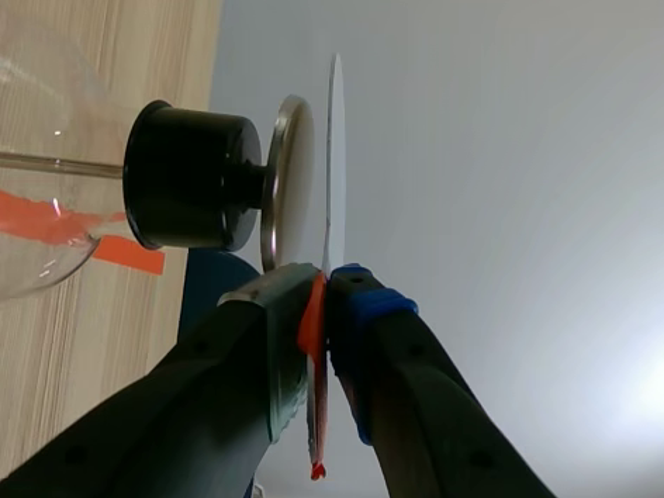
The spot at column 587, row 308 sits 1.4 m from the camera.
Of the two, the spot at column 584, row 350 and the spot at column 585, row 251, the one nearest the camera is the spot at column 585, row 251.
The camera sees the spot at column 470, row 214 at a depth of 1.2 m.
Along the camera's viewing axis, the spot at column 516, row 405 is 1.8 m out.
